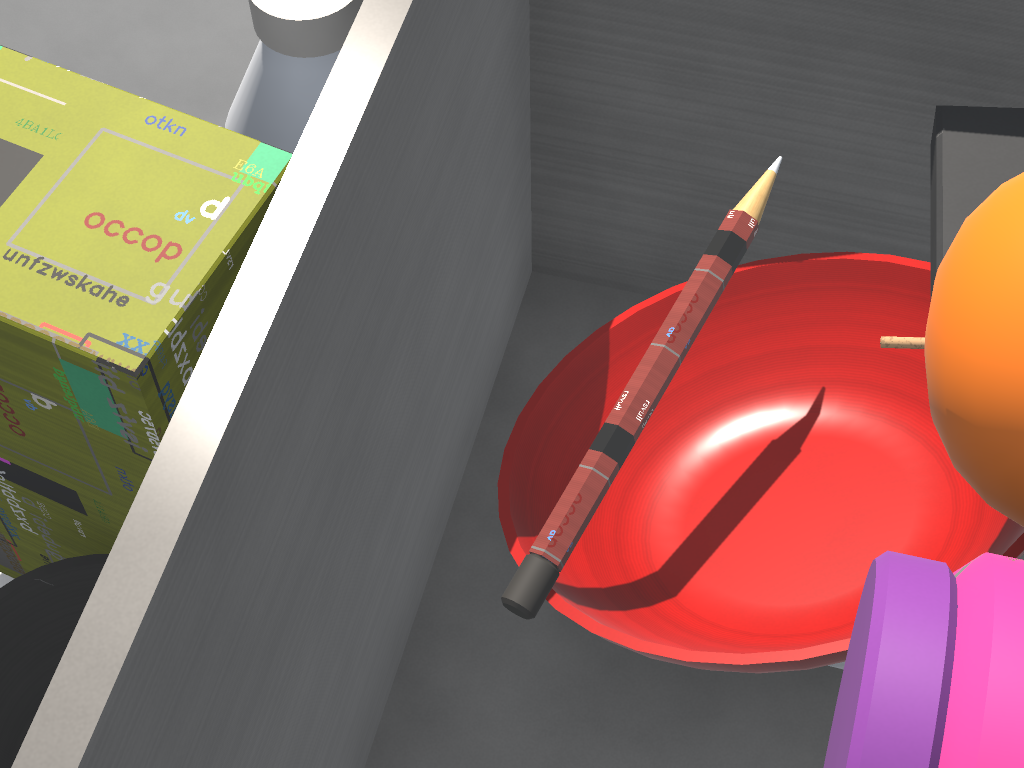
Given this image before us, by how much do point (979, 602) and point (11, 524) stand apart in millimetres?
301

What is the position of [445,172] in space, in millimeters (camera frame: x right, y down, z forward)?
(-17, -55, 426)

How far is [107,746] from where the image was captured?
27.5 centimetres

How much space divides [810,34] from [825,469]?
0.407 ft

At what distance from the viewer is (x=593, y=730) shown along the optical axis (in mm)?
495

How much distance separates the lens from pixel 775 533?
424 millimetres

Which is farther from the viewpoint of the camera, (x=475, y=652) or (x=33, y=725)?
(x=475, y=652)

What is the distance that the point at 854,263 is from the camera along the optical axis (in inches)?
17.72

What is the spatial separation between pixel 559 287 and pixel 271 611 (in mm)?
255

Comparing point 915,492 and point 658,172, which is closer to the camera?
point 915,492

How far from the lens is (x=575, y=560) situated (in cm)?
41.8

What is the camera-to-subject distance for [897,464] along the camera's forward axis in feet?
1.410

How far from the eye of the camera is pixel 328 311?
34.8cm

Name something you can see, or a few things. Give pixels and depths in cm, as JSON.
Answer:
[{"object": "bowl", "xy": [752, 468], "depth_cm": 44.4}]

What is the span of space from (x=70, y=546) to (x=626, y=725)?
172 mm

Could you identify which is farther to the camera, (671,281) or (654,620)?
(671,281)

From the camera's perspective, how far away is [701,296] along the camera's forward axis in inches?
16.15

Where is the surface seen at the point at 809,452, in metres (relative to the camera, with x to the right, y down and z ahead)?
(0.080, 0.018, 0.442)
